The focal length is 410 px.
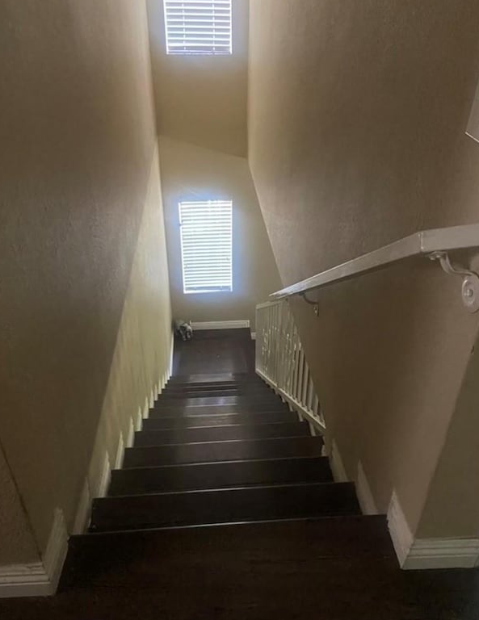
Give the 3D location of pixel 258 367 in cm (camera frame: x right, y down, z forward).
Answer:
(22, 66, 470)

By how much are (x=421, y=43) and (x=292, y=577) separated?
1.40m

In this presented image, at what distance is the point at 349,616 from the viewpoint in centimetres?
110

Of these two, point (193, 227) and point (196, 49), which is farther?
point (193, 227)

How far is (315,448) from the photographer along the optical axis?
217cm

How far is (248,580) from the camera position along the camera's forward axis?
1.17 m

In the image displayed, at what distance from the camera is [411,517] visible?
113cm

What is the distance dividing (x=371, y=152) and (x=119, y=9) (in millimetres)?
2179

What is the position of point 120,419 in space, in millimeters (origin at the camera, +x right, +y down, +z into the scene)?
(-624, 575, 2153)

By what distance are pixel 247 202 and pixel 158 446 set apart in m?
4.06

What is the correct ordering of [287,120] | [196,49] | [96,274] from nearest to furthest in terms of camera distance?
[96,274] → [287,120] → [196,49]

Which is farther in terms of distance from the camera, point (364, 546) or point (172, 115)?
point (172, 115)

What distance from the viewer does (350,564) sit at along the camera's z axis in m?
1.21

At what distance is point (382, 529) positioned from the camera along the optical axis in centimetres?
128

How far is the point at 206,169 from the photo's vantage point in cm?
512

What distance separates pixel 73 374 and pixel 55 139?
0.71 meters

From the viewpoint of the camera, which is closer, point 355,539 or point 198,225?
point 355,539

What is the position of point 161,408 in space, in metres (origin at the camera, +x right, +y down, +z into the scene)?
(-0.64, 0.80, 3.33)

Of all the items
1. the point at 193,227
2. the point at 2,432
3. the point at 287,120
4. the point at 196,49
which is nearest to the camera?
the point at 2,432

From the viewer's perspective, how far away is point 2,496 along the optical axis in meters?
0.93

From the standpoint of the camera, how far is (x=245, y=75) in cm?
430

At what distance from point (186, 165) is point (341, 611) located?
479cm

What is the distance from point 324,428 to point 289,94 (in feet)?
6.44
